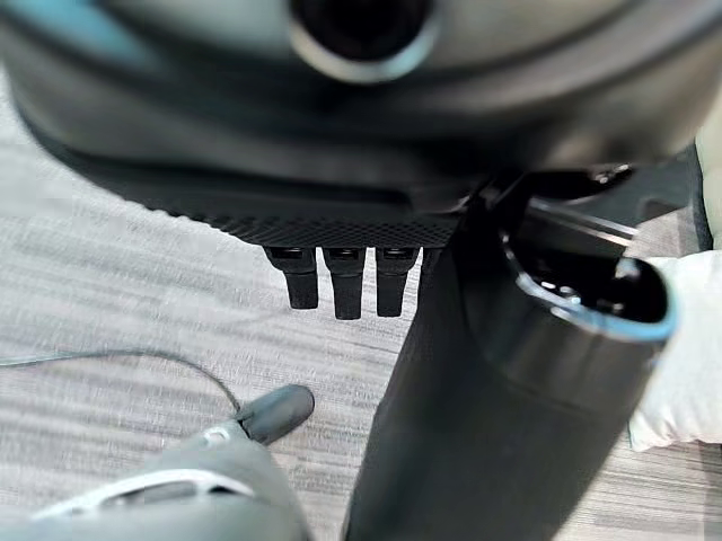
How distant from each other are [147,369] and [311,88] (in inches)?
24.76

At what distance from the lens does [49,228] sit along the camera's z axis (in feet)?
1.778

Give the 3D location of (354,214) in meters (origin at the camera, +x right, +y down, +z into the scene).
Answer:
(-0.005, -0.014, 0.070)

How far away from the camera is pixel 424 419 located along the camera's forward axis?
0.248 feet

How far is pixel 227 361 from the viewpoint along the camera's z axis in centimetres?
57.0

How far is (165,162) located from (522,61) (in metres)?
0.054

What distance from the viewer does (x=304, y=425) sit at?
57.7 centimetres

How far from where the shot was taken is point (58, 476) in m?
0.490

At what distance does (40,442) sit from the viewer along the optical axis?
1.612 ft

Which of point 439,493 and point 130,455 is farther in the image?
point 130,455

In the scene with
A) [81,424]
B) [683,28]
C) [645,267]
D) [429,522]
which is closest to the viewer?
[683,28]

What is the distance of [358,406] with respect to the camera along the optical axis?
23.70 inches

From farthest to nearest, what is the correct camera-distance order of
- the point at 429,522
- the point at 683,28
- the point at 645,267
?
the point at 429,522
the point at 645,267
the point at 683,28

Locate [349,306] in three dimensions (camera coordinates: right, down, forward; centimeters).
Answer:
(-1.5, 1.2, 17.8)

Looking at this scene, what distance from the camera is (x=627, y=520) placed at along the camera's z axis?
2.241ft

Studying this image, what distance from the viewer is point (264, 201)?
6.3cm

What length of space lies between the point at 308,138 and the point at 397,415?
66 millimetres

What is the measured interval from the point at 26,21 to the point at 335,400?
606 mm

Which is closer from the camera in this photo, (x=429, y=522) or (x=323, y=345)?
(x=429, y=522)

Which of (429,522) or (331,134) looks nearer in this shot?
(331,134)

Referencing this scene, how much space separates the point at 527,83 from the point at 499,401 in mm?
51

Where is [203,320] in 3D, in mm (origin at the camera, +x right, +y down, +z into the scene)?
(-292, 62, 575)
